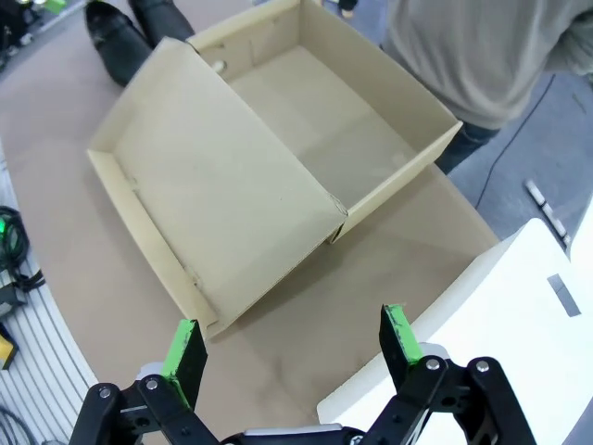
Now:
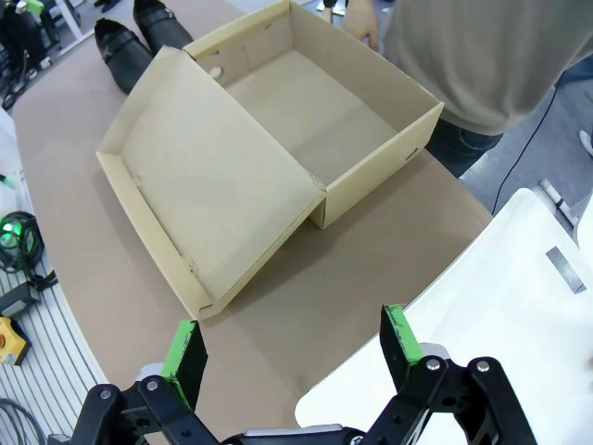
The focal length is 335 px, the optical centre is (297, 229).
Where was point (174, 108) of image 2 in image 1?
[177, 108]
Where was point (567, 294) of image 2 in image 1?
[562, 315]
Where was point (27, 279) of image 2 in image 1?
[12, 280]
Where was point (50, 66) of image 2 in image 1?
[32, 43]
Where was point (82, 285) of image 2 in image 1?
[76, 295]
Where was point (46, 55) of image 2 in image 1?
[27, 31]
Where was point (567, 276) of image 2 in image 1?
[564, 300]
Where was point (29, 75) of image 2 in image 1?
[8, 52]
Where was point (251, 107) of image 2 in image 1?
[255, 106]
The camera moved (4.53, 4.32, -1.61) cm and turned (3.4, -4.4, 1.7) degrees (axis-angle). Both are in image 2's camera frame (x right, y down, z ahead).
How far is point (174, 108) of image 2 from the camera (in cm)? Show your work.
Same point in image 1: (177, 108)
Lens distortion: too large to triangulate
Estimated depth: about 44.0 cm
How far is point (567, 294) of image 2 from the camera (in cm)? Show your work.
Same point in image 1: (562, 315)
Lens distortion: too large to triangulate
Estimated depth: about 32.7 cm
